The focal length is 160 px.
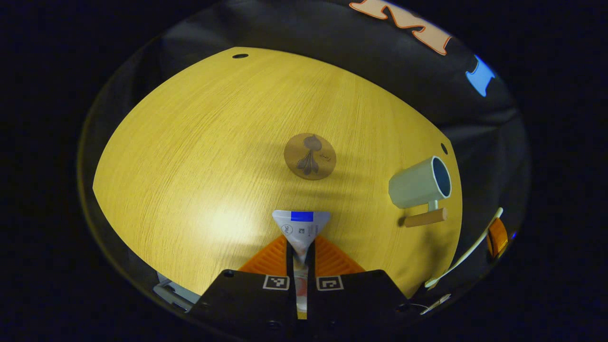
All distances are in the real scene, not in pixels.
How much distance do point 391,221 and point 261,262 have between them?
0.648ft

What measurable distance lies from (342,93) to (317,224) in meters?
0.321

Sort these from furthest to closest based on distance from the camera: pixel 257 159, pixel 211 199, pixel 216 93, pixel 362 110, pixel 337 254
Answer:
pixel 362 110, pixel 216 93, pixel 257 159, pixel 211 199, pixel 337 254

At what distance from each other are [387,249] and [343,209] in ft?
0.354

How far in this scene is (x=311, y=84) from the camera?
0.288 metres

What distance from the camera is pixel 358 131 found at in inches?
9.83

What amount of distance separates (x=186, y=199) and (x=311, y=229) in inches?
5.90

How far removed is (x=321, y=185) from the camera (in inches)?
7.50

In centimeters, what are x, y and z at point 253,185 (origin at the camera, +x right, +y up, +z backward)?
(-5.8, -1.6, -17.0)

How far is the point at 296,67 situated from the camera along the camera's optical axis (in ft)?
1.050

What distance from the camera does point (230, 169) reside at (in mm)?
171

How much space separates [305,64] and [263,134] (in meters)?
0.347

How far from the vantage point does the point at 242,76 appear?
10.21 inches

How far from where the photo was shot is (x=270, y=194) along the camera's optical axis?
0.171 meters

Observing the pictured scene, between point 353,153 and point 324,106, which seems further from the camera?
point 324,106

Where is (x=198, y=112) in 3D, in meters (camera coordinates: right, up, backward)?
(-0.178, 0.120, -0.194)

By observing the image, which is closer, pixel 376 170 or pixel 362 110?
pixel 376 170

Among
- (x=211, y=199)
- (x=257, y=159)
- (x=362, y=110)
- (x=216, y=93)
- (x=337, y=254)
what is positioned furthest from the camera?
(x=362, y=110)

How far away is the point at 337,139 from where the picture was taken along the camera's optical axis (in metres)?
0.229

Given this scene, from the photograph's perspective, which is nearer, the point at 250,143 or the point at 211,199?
the point at 211,199

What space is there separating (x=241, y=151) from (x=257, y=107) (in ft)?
0.329

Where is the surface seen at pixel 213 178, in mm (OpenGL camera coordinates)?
(-109, -6, -161)

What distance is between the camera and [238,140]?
0.618ft
